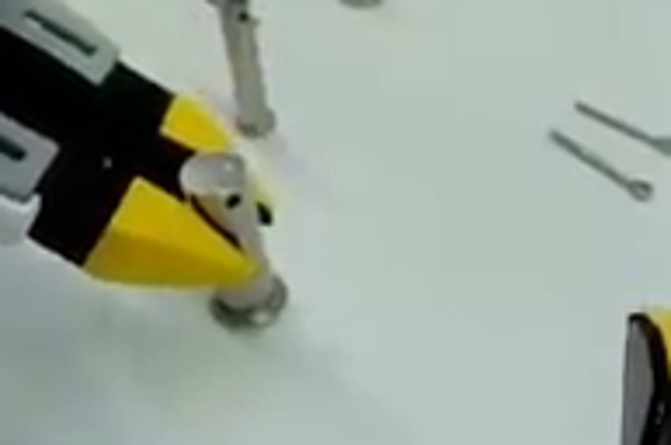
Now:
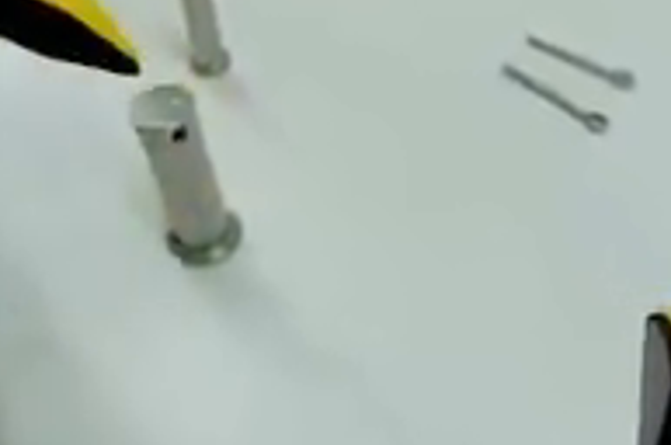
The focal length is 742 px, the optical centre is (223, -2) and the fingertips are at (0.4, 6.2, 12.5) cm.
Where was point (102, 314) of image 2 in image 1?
[144, 380]
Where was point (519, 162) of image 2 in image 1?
[564, 229]
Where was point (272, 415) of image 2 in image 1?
out of view
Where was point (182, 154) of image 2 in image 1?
[233, 220]
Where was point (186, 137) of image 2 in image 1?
[238, 203]
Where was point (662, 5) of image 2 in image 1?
out of view
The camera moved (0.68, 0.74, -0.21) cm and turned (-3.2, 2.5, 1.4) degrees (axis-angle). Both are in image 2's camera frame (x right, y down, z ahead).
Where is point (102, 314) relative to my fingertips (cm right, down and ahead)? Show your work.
Same point in image 1: (144, 380)
Lens distortion: too large to triangulate
Depth by eye ~ 22.2 cm
Right of the camera ~ -3.9 cm
Down from the camera ~ 10.2 cm
From the fingertips = (right, down, depth) - fingertips = (-3.9, 10.2, 22.2) - (0.4, 6.2, 12.5) = (-4.3, 4.0, 9.7) cm
Is that point where the fingertips would close? no
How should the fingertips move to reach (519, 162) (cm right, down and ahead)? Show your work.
Same point in image 1: (564, 229)
Lens distortion: too large to triangulate
Depth by eye ~ 24.4 cm
Right of the camera ~ 10.5 cm
Down from the camera ~ 5.8 cm
From the fingertips = (right, down, depth) - fingertips = (10.5, 5.8, 24.4) - (0.4, 6.2, 12.5) = (10.1, -0.4, 11.9) cm
Is that point where the fingertips would close? no
